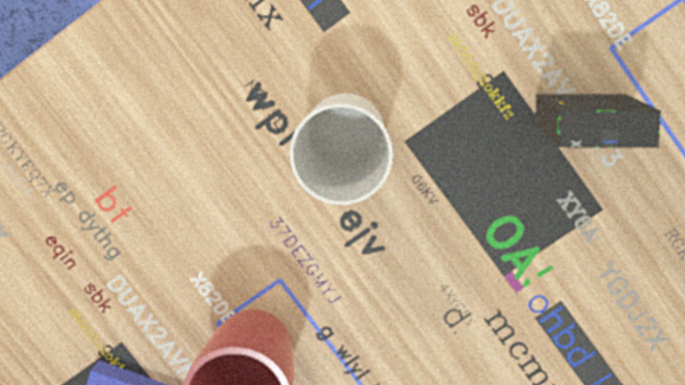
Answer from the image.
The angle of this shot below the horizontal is 75 degrees.
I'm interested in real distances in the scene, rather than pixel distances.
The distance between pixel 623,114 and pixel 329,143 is 7 inches.
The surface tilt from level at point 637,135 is 0 degrees.
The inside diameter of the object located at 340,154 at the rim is 2 inches.
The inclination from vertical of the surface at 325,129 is 90 degrees.
